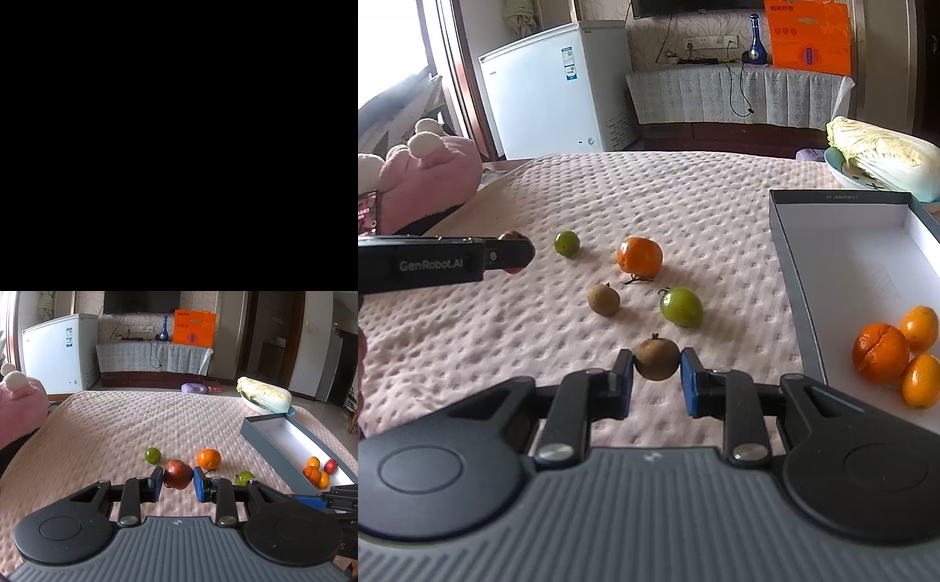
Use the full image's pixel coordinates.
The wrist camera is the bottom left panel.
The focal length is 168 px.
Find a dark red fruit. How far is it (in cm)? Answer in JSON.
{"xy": [178, 475], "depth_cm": 15.3}
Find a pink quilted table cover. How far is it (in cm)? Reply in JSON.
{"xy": [112, 425], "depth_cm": 35.4}
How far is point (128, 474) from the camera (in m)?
0.25
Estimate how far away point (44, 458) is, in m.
0.24
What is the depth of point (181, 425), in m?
0.38
